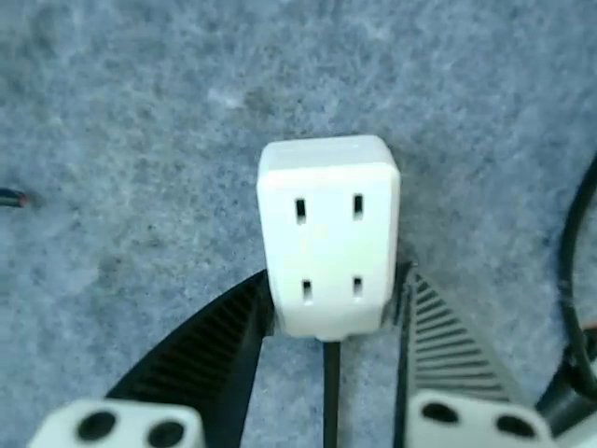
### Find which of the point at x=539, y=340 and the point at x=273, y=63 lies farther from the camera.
The point at x=539, y=340, it's more distant.

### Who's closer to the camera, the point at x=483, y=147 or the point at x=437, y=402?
The point at x=437, y=402, by the look of it.

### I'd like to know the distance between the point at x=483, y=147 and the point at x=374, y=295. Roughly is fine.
Somewhere around 5 centimetres.

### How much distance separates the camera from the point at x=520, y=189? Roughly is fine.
It's 11 centimetres away.

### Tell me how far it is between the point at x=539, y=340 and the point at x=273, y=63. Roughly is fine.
My estimate is 12 centimetres.

